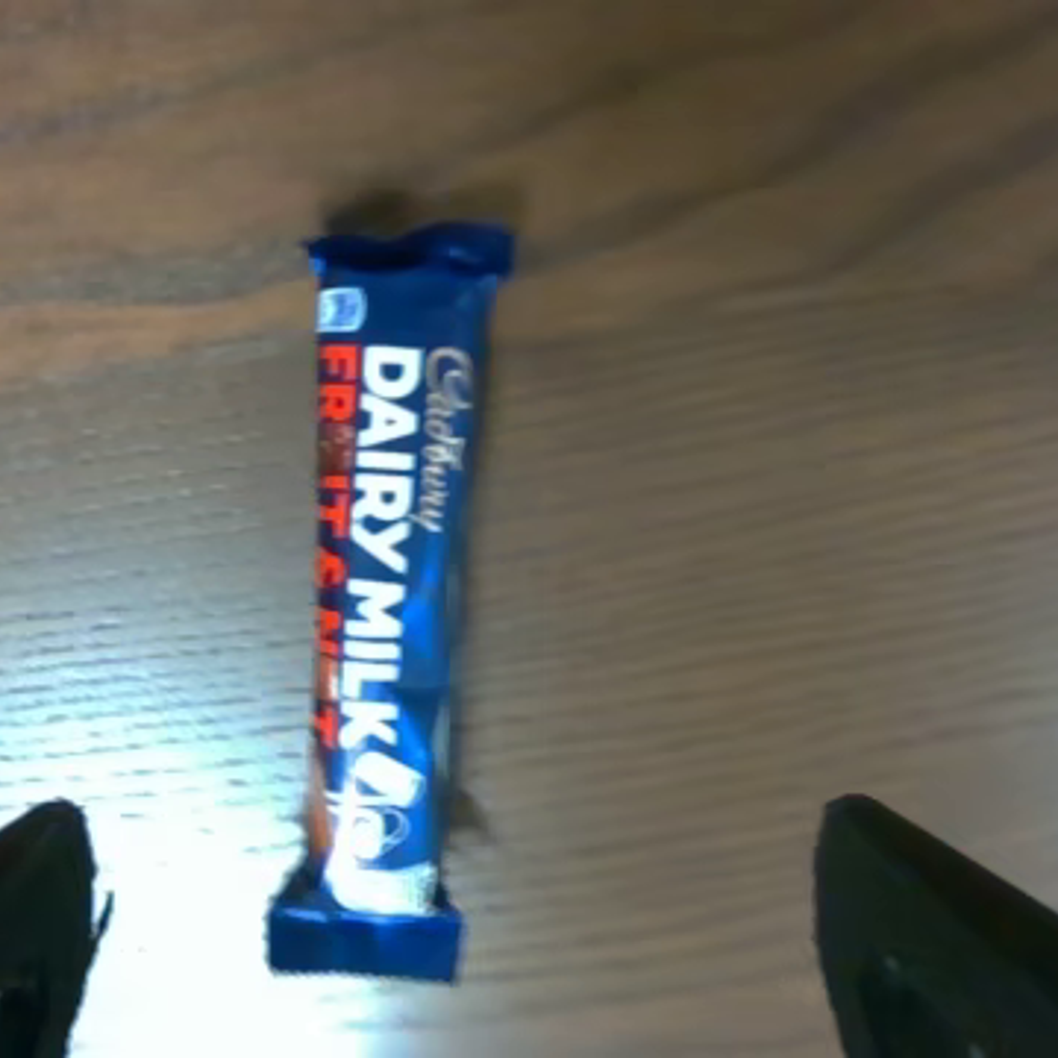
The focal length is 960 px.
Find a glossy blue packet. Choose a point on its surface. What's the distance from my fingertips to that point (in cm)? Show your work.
Where the fingertips would meet: pixel (439, 875), depth ≈ 9.5 cm
Glossy blue packet: pixel (362, 921), depth ≈ 18.4 cm
Forward = object depth − fingertip depth = 18.4 − 9.5 = 8.9 cm
Right of the fingertips ≈ -1.5 cm
Down from the fingertips ≈ 4.2 cm
Straight-line distance = √(forward² + right² + down²) = √(8.9² + (-1.5)² + 4.2²) = 10.0 cm
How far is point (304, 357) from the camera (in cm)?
19.0
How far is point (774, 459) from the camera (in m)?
0.20
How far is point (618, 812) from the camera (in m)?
0.21
